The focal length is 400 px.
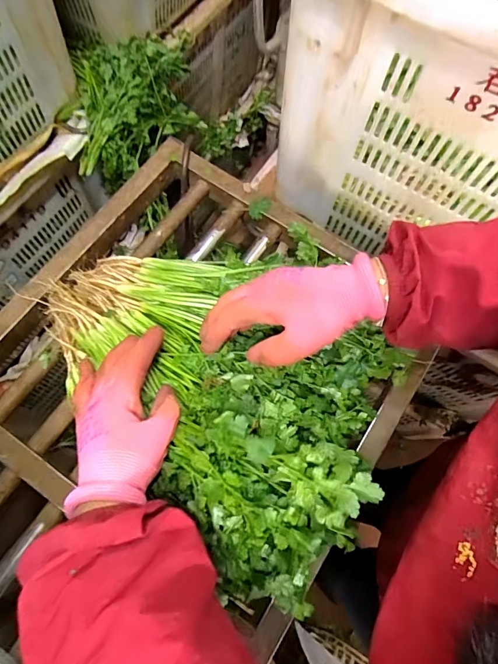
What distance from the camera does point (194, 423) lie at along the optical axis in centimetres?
37.0

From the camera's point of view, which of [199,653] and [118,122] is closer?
[199,653]

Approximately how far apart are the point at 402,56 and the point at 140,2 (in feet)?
1.89

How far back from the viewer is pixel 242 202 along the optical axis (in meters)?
0.54

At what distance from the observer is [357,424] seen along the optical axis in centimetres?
40.1

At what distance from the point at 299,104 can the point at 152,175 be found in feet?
0.70

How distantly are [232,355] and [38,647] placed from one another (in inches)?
9.71

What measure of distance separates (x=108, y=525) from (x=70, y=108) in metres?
0.70

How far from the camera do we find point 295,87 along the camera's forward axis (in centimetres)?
42.8

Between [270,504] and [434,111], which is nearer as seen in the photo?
[270,504]

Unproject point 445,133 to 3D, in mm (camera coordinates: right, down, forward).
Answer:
(183, -184, 374)

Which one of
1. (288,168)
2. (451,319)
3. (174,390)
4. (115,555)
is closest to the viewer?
(115,555)

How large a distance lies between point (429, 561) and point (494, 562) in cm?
3.2

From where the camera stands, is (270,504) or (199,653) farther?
(270,504)

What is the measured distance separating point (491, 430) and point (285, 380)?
19.3 centimetres

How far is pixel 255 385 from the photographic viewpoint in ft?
1.25

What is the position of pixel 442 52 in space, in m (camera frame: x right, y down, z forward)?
(0.153, -0.222, 0.319)

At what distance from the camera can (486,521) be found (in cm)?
21.0

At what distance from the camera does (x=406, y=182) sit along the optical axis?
1.475ft

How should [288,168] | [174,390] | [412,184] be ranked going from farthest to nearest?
[288,168]
[412,184]
[174,390]

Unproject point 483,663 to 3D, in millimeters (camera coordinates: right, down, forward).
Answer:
(80, 113, 137)

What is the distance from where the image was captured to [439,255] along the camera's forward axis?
11.73 inches

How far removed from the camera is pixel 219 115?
46.02 inches
